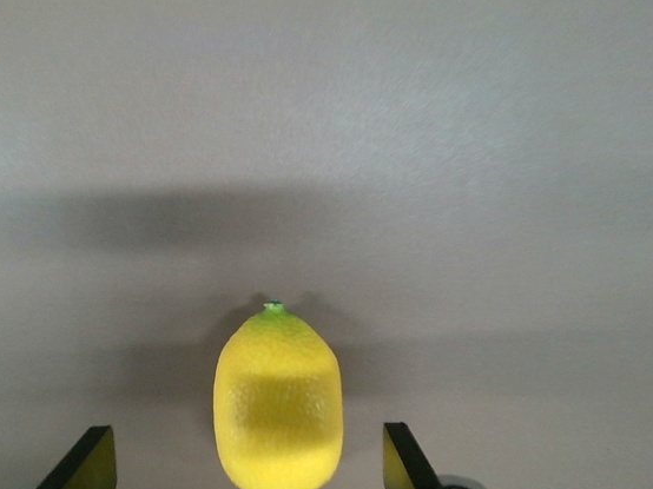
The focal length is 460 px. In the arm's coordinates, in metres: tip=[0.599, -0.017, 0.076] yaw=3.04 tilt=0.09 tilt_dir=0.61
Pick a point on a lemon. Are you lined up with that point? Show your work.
Lemon: at (277, 403)
Going straight down, the gripper lands at: (256, 400)
Gap right in the picture ≈ 0.009 m
Gap up in the picture ≈ -0.002 m
Picture right, in the arm's axes = (cos(yaw), sin(yaw)) = (cos(3.04), sin(3.04)) = (-0.995, 0.101)
Picture up, in the arm's axes = (-sin(yaw), cos(yaw)) = (-0.101, -0.995)
Move = gap right × picture right + gap up × picture up = 0.009 × (-0.995, 0.101) + (-0.002) × (-0.101, -0.995) = (-0.009, 0.003) m
Target = tip + move = (0.599, -0.017) + (-0.009, 0.003) = (0.590, -0.014) m
Length of the move = √((-0.009)² + 0.003²) = 0.009 m
Lined up (within 0.02 m)? 0.009 < 0.02, so yes
